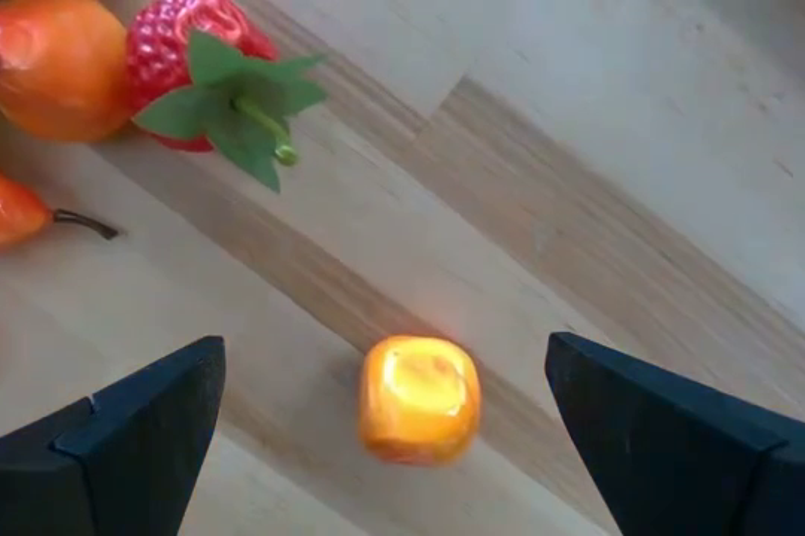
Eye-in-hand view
**Suppose the small orange fruit at (419, 398) gets towed away from the strawberry at (199, 54). Which side of the small orange fruit at (419, 398) is at the front, left or right? Answer in JSON.**
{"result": "right"}

**In image coordinates where y increases downward, which object has the smaller y value: the small orange fruit at (419, 398) or the strawberry at (199, 54)? Answer in JSON.**
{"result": "the strawberry"}

**To swap the strawberry at (199, 54) and the small orange fruit at (419, 398), which way should someone at the camera slide the small orange fruit at (419, 398), left or right? Answer in JSON.**
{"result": "left"}

